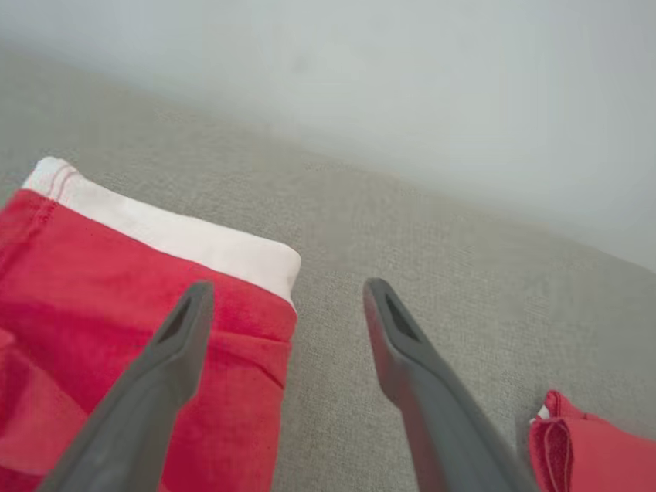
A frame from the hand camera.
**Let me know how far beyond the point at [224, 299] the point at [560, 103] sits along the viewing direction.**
23.9 centimeters.

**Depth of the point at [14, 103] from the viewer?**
31.1 centimeters.

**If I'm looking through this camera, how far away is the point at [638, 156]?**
43.8 centimeters.

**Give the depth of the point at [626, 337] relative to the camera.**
31.6 centimeters.

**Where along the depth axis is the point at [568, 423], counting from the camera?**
19.9 centimeters.

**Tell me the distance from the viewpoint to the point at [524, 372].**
25.9 centimeters.

